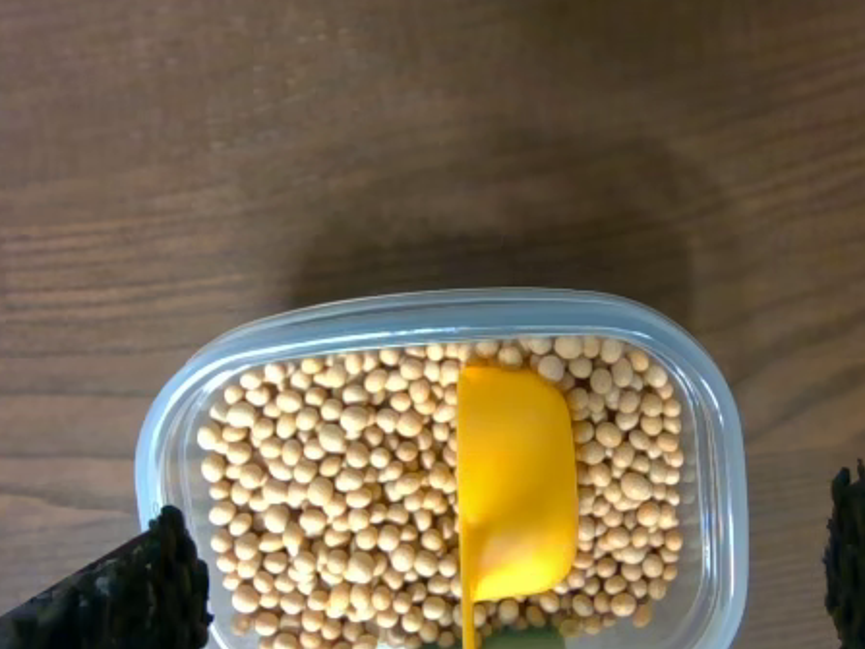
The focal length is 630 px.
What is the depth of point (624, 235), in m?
0.23
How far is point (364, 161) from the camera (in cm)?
22.4
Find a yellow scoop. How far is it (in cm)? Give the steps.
Pixel: (515, 440)
Edges: (460, 525), (575, 522)
Span in the image = √((575 - 460)² + (525 - 522)²) = 115 px
Actual span ≈ 3.1 cm
Depth = focal length · actual span / span in the image = 630 · 3.1 / 115 = 17.0 cm
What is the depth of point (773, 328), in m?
0.23
